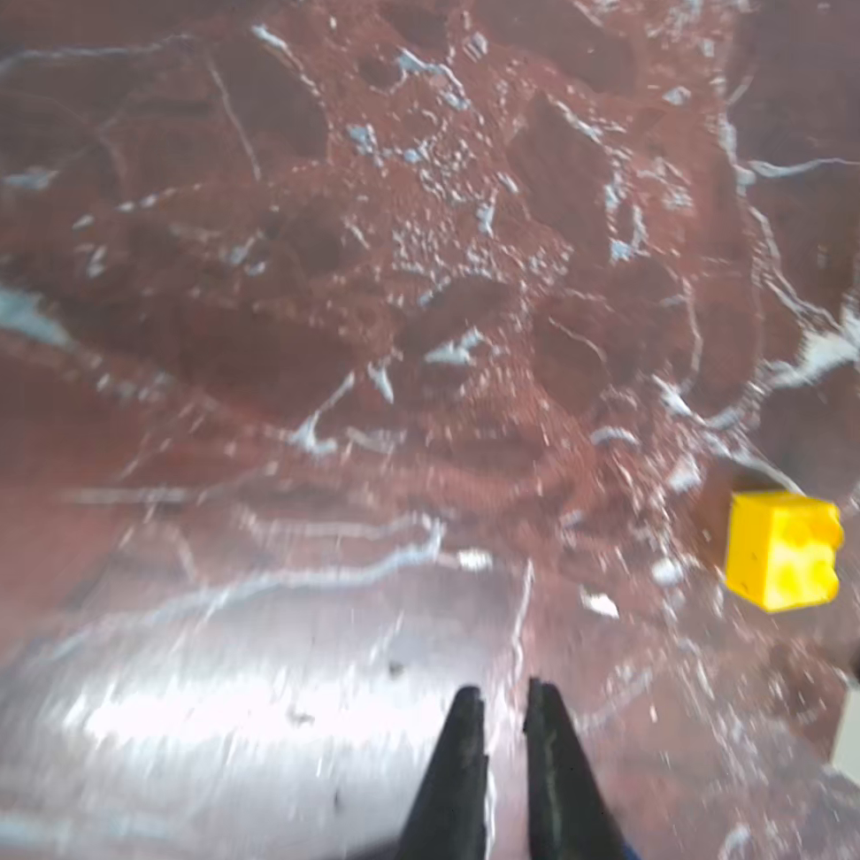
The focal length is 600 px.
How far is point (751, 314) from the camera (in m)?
0.210
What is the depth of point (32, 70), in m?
0.118
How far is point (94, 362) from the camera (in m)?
0.127
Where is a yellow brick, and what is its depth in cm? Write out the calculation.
Pixel: (786, 527)
Opposite edges: (728, 547), (833, 556)
Span in pixels = sqrt((833 - 728)**2 + (556 - 547)**2) = 105 px
Physical span ~ 3.6 cm
Depth = focal length * physical span / span in pixels = 600 * 3.6 / 105 = 20.6 cm
